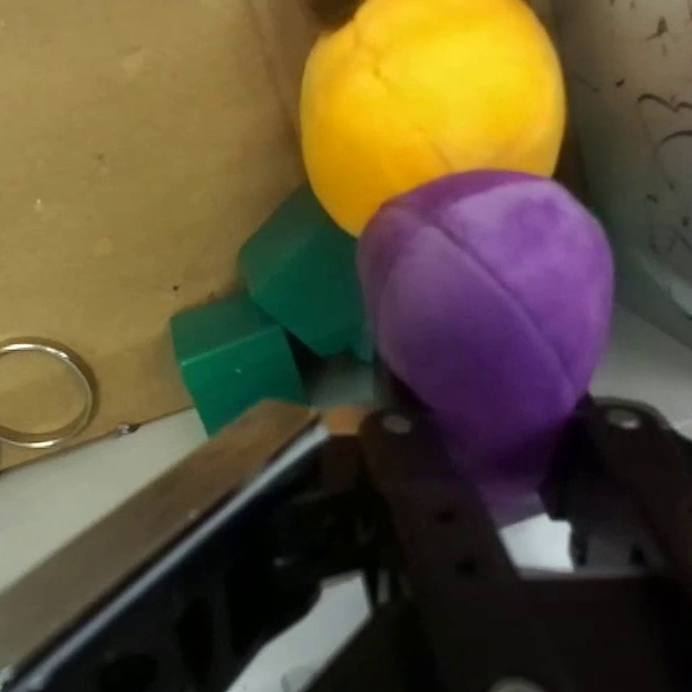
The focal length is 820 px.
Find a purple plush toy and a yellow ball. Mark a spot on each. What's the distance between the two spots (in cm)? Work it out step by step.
Purple plush toy: at (485, 253), depth ≈ 13.1 cm
Yellow ball: at (430, 91), depth ≈ 17.3 cm
Offset in the image plane ≈ 3.7 cm
Depth offset = 17.3 − 13.1 = 4.2 cm
Distance = √(offset in the image plane² + depth offset²) = √(3.7² + 4.2²) = 5.6 cm
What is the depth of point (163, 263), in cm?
25.0
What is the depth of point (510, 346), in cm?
13.0
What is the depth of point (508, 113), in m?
0.175
